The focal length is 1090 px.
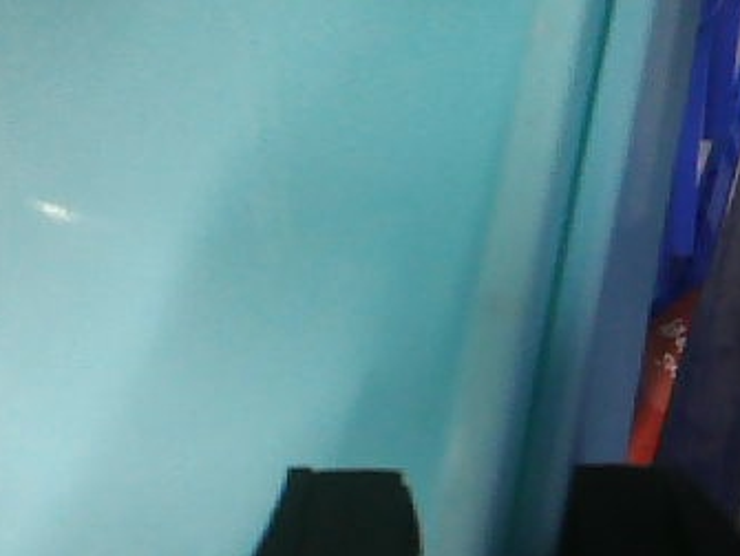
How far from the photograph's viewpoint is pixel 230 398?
19.5 centimetres

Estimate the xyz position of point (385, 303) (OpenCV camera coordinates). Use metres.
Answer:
(0.003, 0.005, 0.204)

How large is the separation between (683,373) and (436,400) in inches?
9.54

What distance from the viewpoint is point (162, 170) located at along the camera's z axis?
0.22 metres

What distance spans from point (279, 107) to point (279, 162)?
14 millimetres

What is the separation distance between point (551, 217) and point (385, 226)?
0.237ft

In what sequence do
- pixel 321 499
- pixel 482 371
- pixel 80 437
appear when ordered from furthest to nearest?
1. pixel 80 437
2. pixel 482 371
3. pixel 321 499

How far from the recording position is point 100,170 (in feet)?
0.73

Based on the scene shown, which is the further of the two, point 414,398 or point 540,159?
point 414,398

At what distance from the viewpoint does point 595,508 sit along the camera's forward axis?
0.11m

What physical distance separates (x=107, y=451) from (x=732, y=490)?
0.26 metres

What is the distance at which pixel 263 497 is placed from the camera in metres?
0.21

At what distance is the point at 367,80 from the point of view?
0.21m

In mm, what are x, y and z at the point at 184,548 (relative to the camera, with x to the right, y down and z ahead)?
(-33, 49, 204)

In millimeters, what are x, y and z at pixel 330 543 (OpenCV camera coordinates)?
(-3, 23, 97)

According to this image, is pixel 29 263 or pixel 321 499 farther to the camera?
pixel 29 263

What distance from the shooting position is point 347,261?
0.20 m

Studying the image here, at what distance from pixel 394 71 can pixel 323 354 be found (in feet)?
0.20

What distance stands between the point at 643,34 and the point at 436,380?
0.09 meters

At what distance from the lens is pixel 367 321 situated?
0.662ft

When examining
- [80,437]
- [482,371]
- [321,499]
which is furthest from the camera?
[80,437]

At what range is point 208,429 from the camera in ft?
0.64
